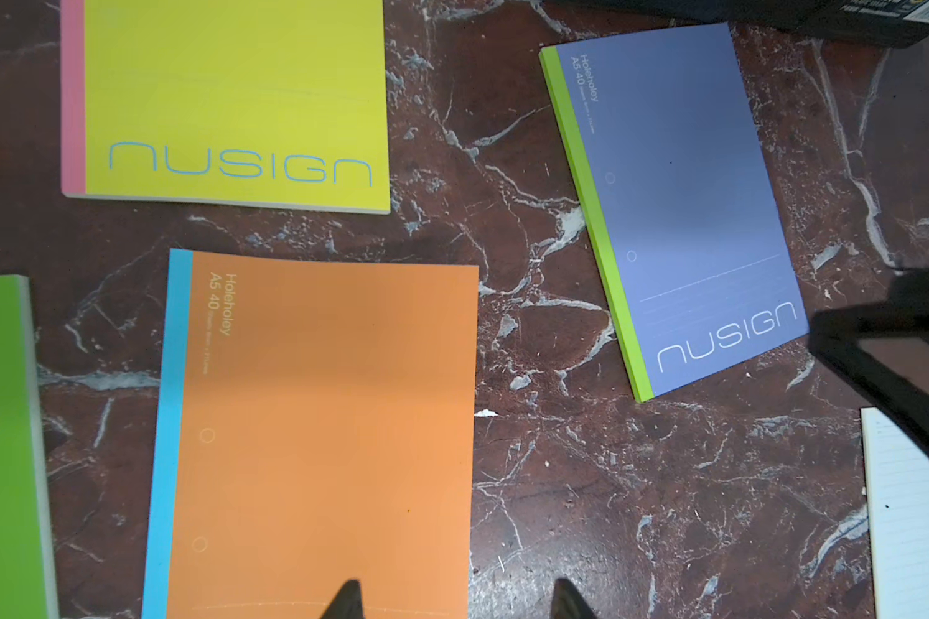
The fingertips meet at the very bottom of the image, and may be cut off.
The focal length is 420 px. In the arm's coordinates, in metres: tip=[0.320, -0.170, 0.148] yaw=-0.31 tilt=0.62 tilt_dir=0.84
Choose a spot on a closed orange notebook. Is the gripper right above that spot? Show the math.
Closed orange notebook: pixel (312, 441)
Spot straight below the gripper: (390, 492)
Error right in the image ≈ -0.037 m
Error up in the image ≈ 0.023 m
Image right, in the arm's axes = (cos(yaw), sin(yaw)) = (cos(-0.31), sin(-0.31)) = (0.952, -0.305)
Image up, in the arm's axes = (-sin(yaw), cos(yaw)) = (0.305, 0.952)
Move = error right × image right + error up × image up = -0.037 × (0.952, -0.305) + 0.023 × (0.305, 0.952) = (-0.028, 0.033) m
Target = tip + move = (0.320, -0.170) + (-0.028, 0.033) = (0.292, -0.137) m
Length of the move = √((-0.028)² + 0.033²) = 0.043 m
Lined up (within 0.02 m)? 0.043 ≥ 0.02, so no
